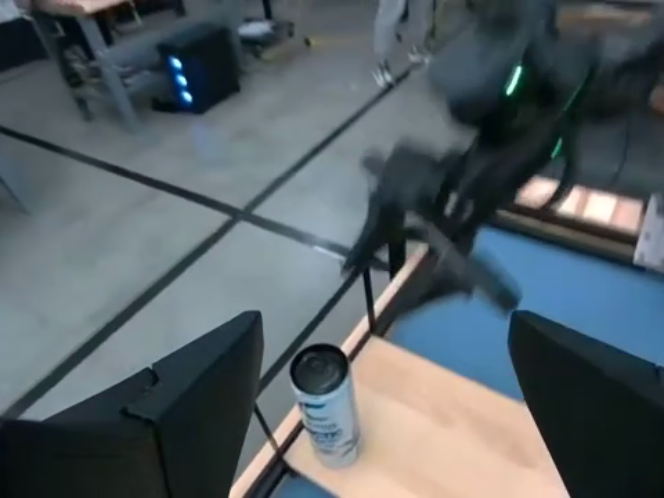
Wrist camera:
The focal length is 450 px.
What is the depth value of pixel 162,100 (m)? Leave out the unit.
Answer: 3.620
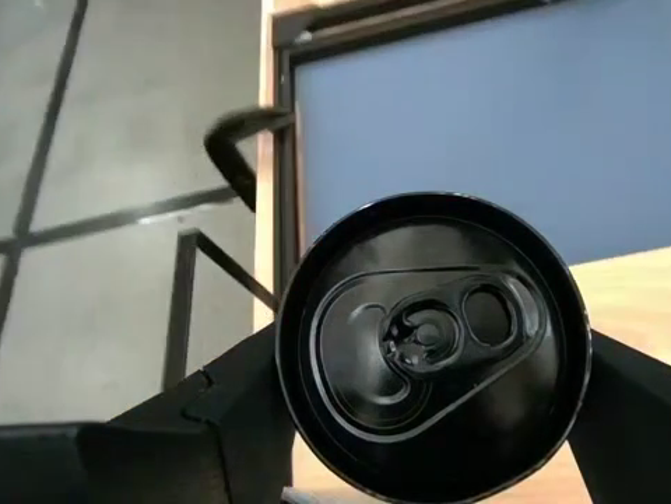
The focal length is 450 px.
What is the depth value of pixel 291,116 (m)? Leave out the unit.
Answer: 0.519
